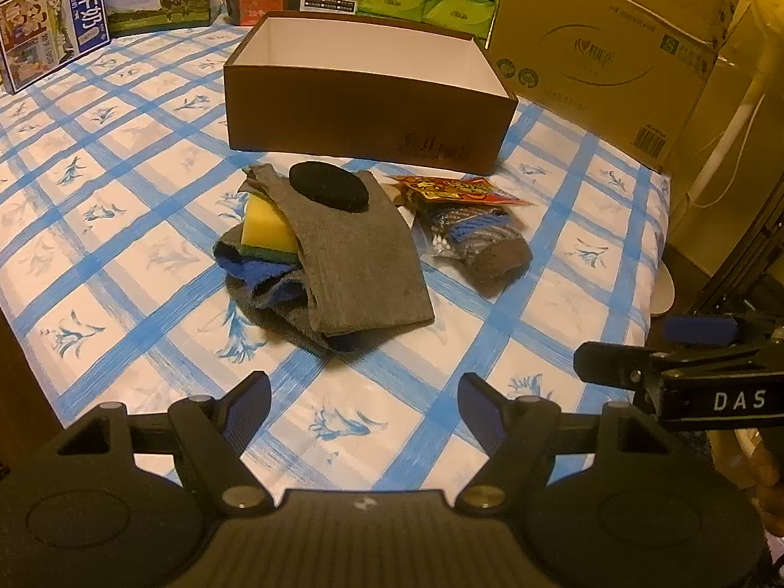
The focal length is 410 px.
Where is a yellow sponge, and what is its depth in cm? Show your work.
Pixel: (265, 226)
Edge pixels: (267, 249), (276, 206)
Size in pixels = √((276 - 267)² + (249 - 206)²) = 44 px
Actual size ≈ 3.5 cm
Distance from the camera = focal length × actual size / size in pixels = 410 × 3.5 / 44 = 32.6 cm
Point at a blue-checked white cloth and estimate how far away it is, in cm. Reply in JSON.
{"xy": [100, 179], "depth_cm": 42.6}
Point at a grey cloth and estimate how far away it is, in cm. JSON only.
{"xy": [360, 261], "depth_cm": 32.6}
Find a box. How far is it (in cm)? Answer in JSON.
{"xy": [311, 82], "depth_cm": 41.2}
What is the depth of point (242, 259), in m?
0.320
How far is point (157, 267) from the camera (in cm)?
36.0
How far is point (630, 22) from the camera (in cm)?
46.3
